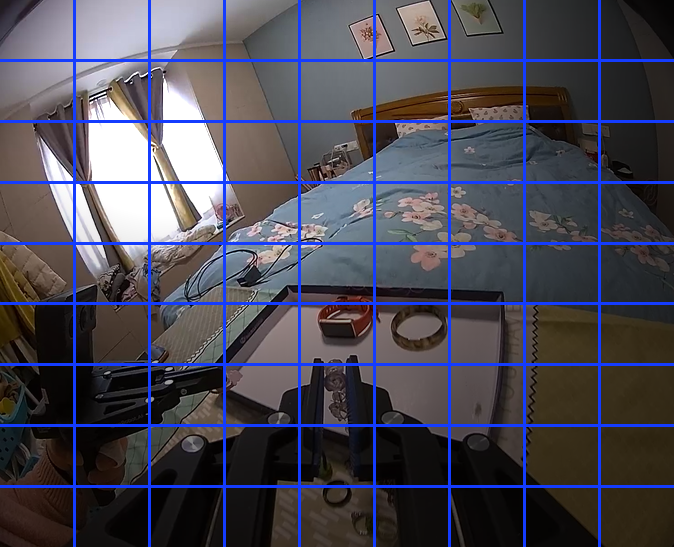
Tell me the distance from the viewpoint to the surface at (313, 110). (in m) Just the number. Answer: 2.419
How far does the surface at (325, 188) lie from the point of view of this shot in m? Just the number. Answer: 1.450
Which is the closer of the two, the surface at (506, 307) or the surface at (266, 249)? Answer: surface at (506, 307)
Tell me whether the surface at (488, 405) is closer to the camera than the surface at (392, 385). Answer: Yes.
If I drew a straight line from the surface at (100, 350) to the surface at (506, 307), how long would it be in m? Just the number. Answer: 2.276
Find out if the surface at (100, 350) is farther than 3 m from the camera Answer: No.
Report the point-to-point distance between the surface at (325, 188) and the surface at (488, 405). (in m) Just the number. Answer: 1.392
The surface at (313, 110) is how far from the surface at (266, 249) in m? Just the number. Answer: 2.099
